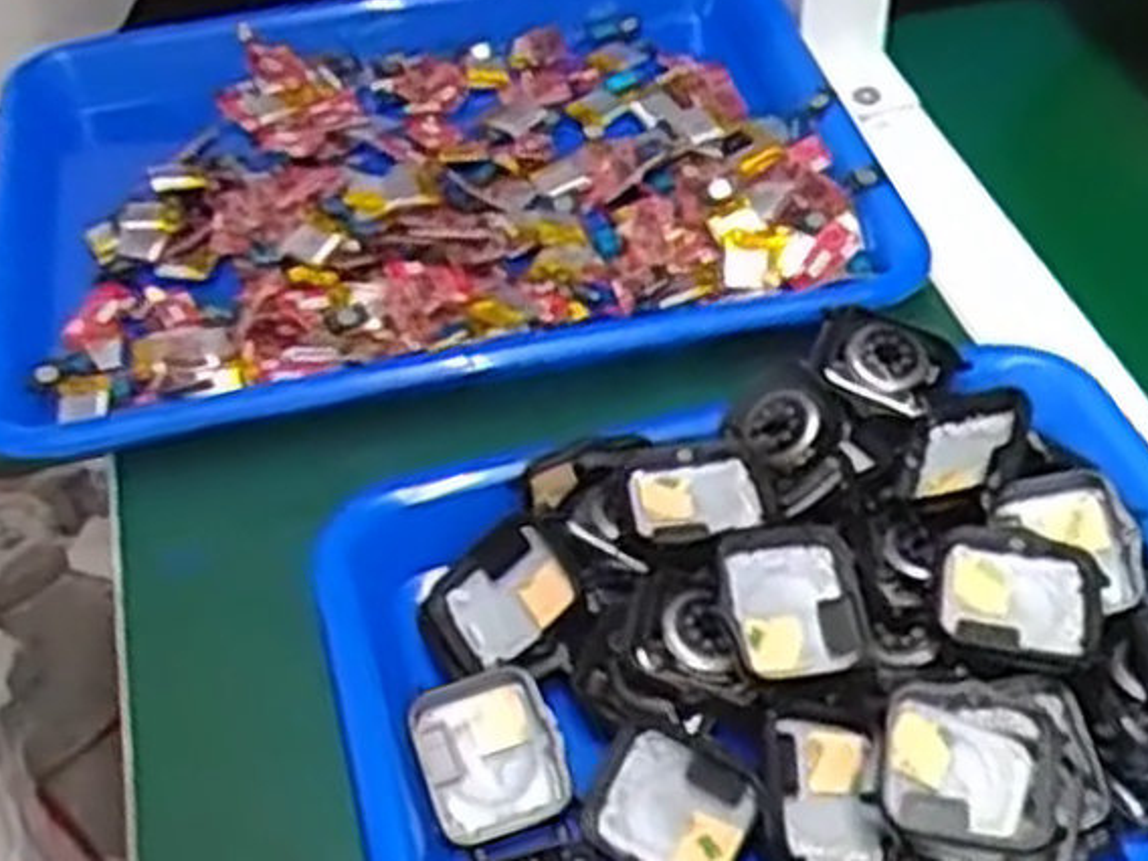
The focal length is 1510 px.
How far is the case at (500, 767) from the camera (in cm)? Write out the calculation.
Opposite edges: (465, 678), (517, 832)
Physical span ≈ 4.4 cm
Span in the image = sqrt((517 - 465)^2 + (832 - 678)^2) = 163 px
Depth = focal length * physical span / span in the image = 1510 * 4.4 / 163 = 40.8 cm
